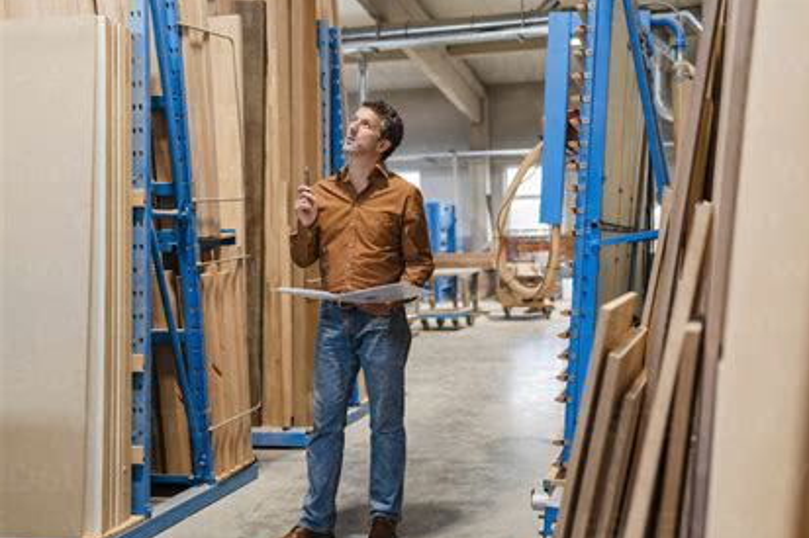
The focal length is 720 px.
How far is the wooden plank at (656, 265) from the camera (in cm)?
195.1
